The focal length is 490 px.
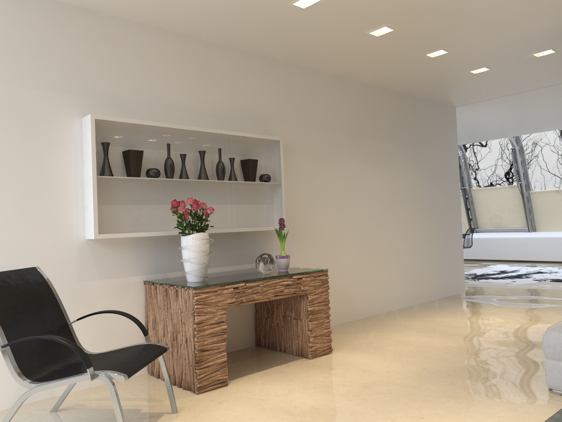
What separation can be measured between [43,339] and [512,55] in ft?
17.1

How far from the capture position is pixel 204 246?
12.2 ft

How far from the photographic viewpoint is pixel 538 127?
32.1ft

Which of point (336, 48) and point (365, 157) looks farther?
point (365, 157)

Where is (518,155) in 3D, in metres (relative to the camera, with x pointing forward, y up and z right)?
(11.72, 1.34, 5.72)

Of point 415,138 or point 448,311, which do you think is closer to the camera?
point 448,311

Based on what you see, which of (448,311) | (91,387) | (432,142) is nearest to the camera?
(91,387)

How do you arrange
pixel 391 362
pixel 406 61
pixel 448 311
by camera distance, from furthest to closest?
1. pixel 448 311
2. pixel 406 61
3. pixel 391 362

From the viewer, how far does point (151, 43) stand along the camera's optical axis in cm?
414

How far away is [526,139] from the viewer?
11.7m

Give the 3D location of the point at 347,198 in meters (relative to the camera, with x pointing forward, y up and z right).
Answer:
(5.78, 0.15, 0.79)

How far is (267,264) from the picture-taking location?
13.3 feet

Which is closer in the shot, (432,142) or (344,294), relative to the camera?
(344,294)

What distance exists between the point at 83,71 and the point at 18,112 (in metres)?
0.60

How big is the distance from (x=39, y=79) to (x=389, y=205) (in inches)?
170

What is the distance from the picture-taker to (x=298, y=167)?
5257 millimetres

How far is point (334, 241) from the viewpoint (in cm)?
559

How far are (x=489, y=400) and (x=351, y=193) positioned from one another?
3133 millimetres

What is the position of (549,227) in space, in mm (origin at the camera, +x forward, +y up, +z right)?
(11889, -396, 6563)

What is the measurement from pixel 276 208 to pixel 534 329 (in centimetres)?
288

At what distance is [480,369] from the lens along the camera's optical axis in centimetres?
371

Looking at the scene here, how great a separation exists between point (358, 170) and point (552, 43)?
2.41 metres

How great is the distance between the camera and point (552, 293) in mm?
7091
